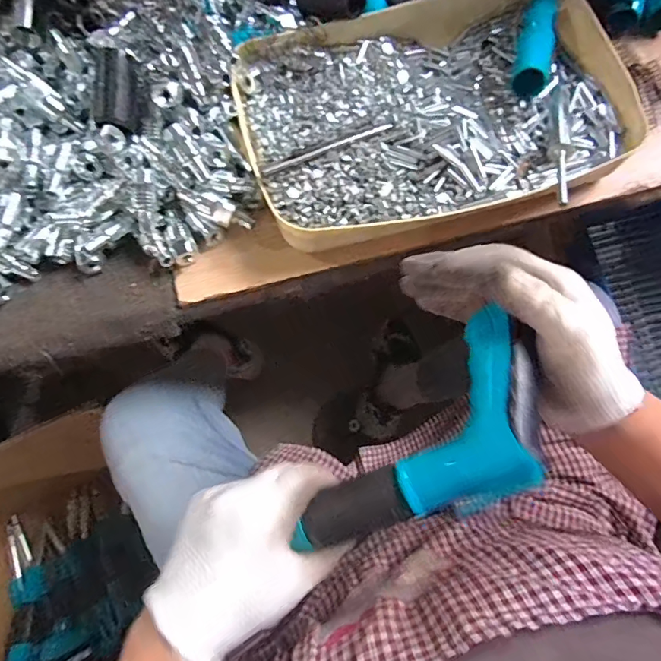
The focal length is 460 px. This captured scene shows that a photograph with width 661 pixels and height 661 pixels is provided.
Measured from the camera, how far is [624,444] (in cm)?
28.3

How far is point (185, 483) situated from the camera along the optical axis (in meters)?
0.482

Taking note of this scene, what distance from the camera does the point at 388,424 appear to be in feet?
2.801

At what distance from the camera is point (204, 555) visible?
261mm

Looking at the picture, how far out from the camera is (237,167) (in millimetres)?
404

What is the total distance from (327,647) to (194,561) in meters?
0.091

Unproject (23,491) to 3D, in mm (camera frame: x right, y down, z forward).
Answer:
(-556, 291, 826)

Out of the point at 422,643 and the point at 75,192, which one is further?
the point at 75,192

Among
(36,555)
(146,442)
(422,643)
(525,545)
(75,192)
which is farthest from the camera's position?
(36,555)

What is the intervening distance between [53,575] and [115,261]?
743 millimetres

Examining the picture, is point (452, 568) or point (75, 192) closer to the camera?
point (452, 568)

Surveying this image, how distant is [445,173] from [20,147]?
366 mm

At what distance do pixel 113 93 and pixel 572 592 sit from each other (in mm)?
490

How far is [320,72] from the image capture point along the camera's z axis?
1.437 ft

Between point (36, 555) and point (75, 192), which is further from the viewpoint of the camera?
point (36, 555)

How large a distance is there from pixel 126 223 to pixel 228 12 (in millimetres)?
235

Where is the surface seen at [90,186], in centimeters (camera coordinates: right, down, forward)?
(-21.6, -12.9, 40.9)

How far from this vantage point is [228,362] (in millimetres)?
893

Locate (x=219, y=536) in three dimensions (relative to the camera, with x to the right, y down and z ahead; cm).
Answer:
(-6.5, 12.0, 26.4)

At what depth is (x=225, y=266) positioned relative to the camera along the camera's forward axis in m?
0.408

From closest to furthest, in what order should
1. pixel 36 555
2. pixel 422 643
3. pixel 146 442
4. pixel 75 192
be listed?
pixel 422 643 < pixel 75 192 < pixel 146 442 < pixel 36 555

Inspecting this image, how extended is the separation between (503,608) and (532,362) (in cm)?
13.1

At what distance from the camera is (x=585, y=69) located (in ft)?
1.411
